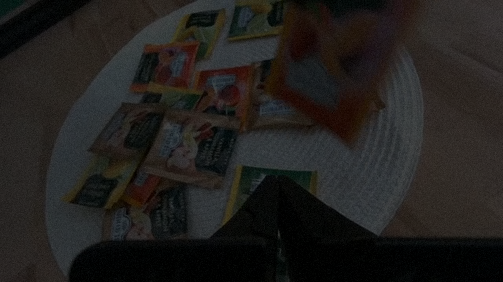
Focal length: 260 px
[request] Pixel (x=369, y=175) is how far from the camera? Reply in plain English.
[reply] Estimated at 17 cm.
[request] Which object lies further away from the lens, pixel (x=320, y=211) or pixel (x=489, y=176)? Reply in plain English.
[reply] That would be pixel (x=489, y=176).
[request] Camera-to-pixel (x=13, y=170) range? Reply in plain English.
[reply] Maybe 29 cm.
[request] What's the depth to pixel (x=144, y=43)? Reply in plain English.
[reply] It's roughly 34 cm from the lens.
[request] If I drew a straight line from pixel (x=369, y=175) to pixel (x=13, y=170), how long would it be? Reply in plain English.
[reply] Looks like 37 cm.
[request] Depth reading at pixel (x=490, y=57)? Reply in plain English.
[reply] Around 19 cm.
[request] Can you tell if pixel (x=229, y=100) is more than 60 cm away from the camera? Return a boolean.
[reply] False
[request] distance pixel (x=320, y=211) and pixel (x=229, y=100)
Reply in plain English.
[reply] Roughly 18 cm.
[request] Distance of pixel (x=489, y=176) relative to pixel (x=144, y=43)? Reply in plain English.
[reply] The distance is about 37 cm.
